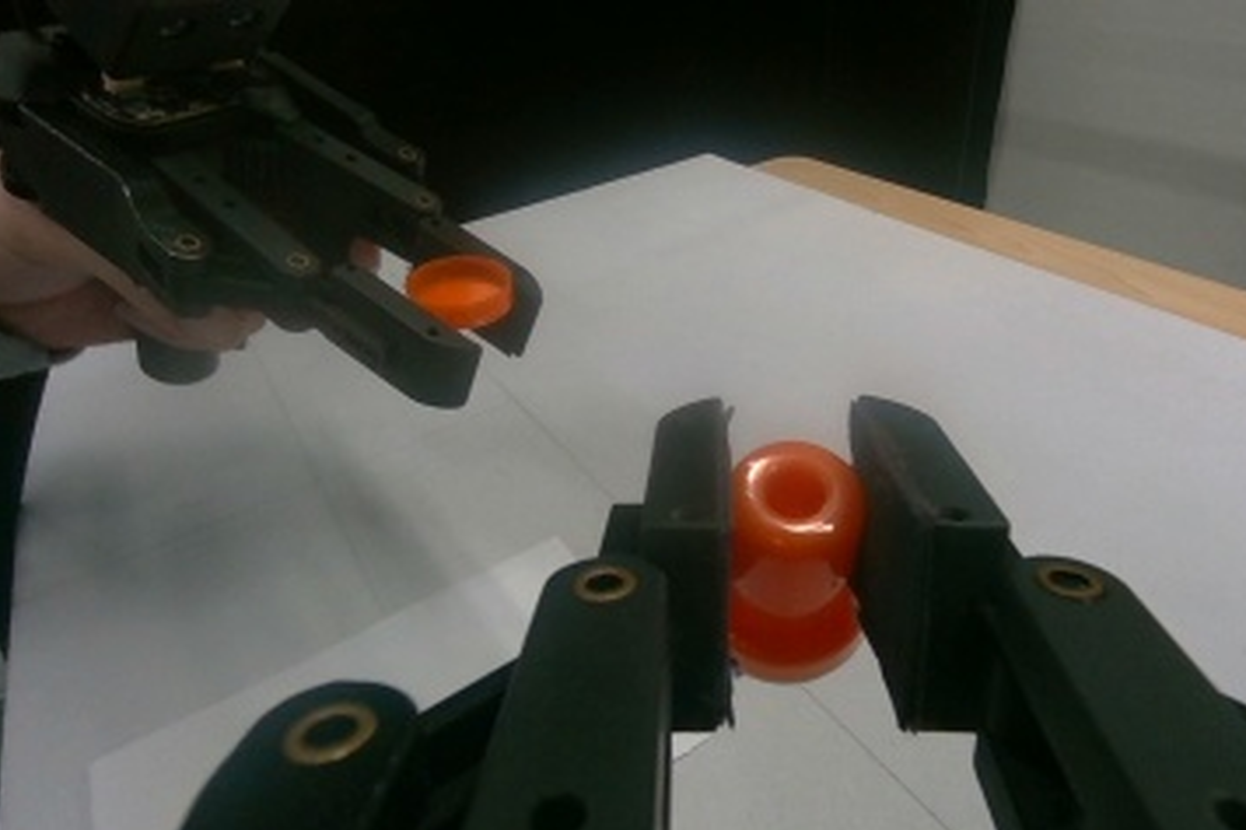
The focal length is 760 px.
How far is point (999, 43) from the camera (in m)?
1.51
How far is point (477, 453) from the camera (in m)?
0.34
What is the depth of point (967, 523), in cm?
7.2
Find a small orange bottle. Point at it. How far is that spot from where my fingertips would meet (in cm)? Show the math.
Where the fingertips would meet: at (783, 463), depth ≈ 11.2 cm
Small orange bottle: at (799, 492), depth ≈ 9.4 cm
Ahead = object depth − fingertip depth = 9.4 − 11.2 = -1.8 cm
Right of the fingertips ≈ 0.1 cm
Down from the fingertips ≈ 0.2 cm
Distance = √(ahead² + right² + down²) = √((-1.8)² + 0.1² + 0.2²) = 1.8 cm
